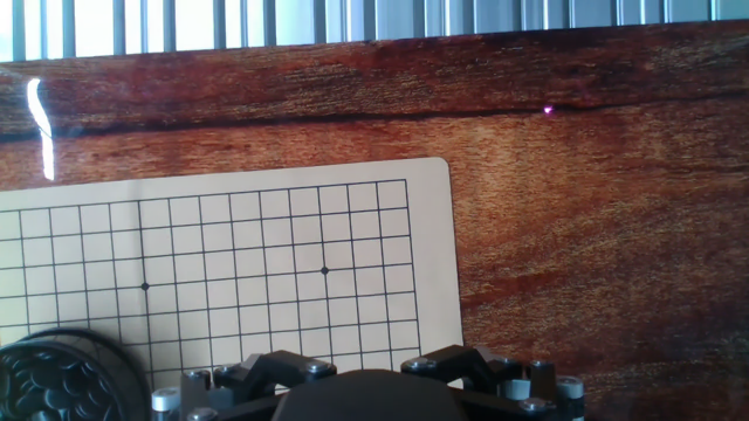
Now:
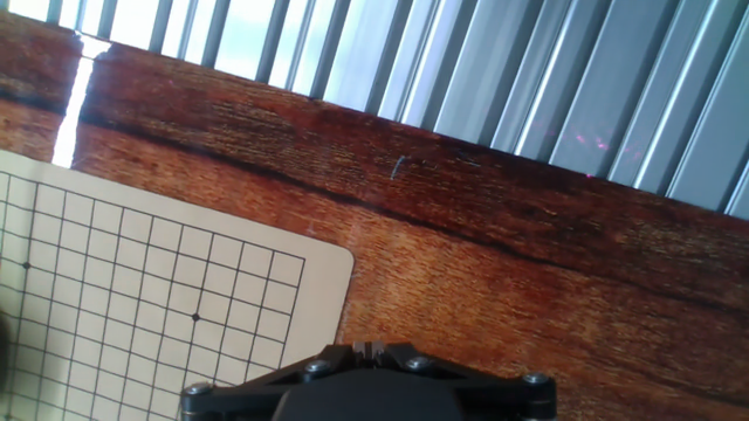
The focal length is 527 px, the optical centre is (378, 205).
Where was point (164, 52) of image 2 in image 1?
[229, 45]
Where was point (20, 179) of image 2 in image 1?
[120, 203]
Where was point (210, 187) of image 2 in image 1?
[302, 148]
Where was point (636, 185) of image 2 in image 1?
[642, 22]
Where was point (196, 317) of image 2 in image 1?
[324, 270]
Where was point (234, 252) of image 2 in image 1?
[341, 196]
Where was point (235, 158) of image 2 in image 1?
[317, 114]
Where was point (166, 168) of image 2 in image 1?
[259, 145]
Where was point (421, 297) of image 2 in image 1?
[515, 176]
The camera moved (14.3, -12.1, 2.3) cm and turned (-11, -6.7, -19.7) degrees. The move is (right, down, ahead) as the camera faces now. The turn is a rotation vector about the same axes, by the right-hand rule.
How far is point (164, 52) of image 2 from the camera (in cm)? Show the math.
Same point in image 1: (229, 45)
Lens distortion: small
Corrected for the turn = (229, 45) rotated by (11, 6.7, 19.7) degrees = (367, -102)
Parallax in x = 367 - 164 = 203 px
Pixels from centre = 367 - 378 = -11 px
Depth = (focal length * move right - pixels from centre * move ahead) / parallax = (527 * 14.3 - (-11) * 2.3) / 203 = (7536.1 - (-25.3)) / 203 = 7561.4 / 203 = 37.2 cm
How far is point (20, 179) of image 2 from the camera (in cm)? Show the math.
Same point in image 1: (120, 203)
Lens distortion: small
Corrected for the turn = (120, 203) rotated by (11, 6.7, 19.7) degrees = (217, 29)
Parallax in x = 217 - 20 = 197 px
Pixels from centre = 217 - 378 = -161 px
Depth = (focal length * move right - pixels from centre * move ahead) / parallax = (527 * 14.3 - (-161) * 2.3) / 197 = (7536.1 - (-370.3)) / 197 = 7906.4 / 197 = 40.1 cm
